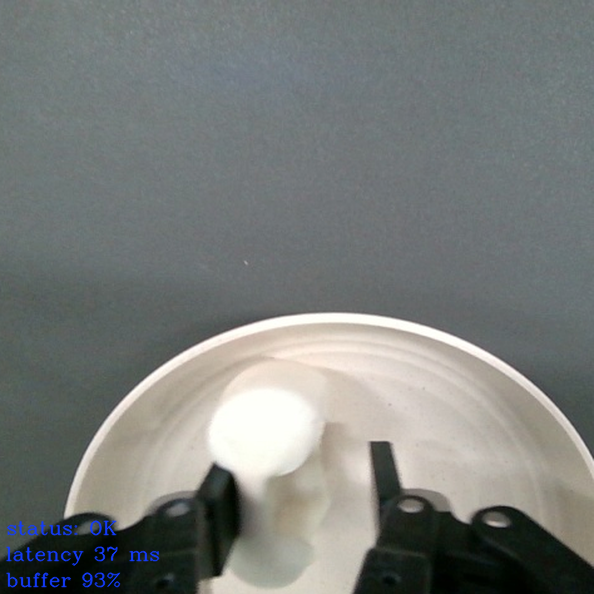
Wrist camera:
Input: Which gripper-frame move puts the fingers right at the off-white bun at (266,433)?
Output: left: 1.0 centimeters; up: 2.8 centimeters; back: 2.4 centimeters
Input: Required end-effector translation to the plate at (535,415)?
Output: right: 7.8 centimeters; up: 2.4 centimeters; forward: 0.5 centimeters
